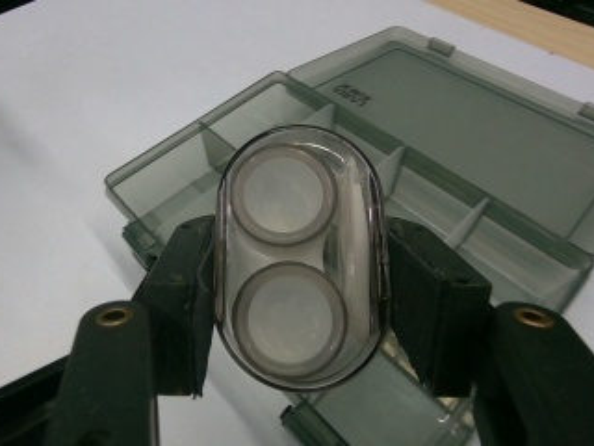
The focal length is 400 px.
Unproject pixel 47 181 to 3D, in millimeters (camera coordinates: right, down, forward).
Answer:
(-168, -28, 256)

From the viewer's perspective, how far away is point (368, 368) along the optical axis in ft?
0.63

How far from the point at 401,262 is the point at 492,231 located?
0.15m

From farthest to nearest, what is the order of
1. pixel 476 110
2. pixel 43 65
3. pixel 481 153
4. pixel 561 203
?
pixel 43 65 → pixel 476 110 → pixel 481 153 → pixel 561 203

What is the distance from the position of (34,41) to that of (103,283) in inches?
10.94

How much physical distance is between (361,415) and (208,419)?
68mm

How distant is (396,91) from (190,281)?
25.7 cm

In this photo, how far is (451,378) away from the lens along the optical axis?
0.247 feet

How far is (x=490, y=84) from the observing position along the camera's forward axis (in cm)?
29.8

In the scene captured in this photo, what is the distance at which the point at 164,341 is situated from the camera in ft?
0.23

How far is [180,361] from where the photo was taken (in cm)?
7.0

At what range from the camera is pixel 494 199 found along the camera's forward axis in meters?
0.19

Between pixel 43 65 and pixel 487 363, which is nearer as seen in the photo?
pixel 487 363

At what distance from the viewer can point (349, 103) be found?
276mm

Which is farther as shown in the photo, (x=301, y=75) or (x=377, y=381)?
(x=301, y=75)

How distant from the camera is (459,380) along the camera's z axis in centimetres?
7.5

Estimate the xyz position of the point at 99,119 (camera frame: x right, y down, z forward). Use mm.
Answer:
(-149, -78, 290)

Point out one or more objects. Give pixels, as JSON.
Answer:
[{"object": "smoky grey compartment box", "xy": [463, 175]}, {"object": "clear oval case", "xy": [297, 255]}]
